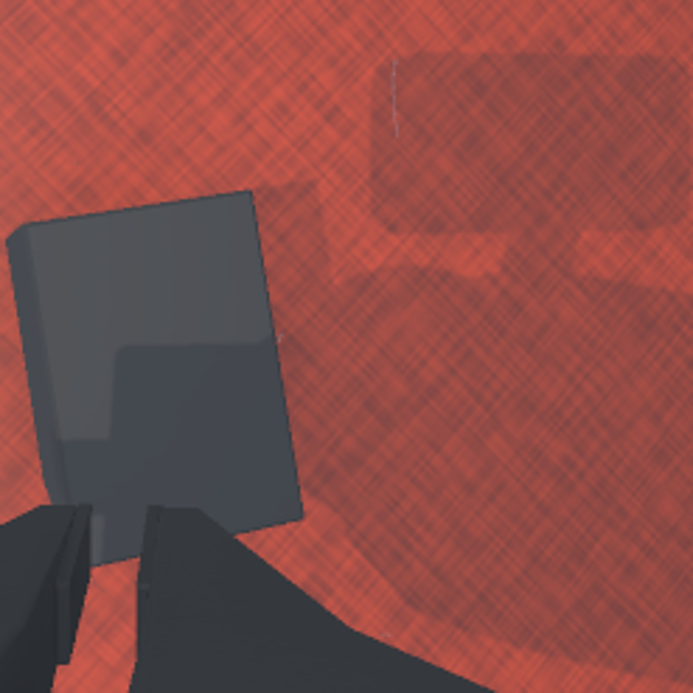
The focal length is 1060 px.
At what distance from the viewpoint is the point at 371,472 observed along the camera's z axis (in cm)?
30.9

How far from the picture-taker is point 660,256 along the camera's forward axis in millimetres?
337

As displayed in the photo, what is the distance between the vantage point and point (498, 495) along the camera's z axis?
323mm

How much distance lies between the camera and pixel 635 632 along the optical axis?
34.1 cm

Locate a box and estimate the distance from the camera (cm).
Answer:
(155, 366), 19.8 cm

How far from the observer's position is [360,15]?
29.9 centimetres
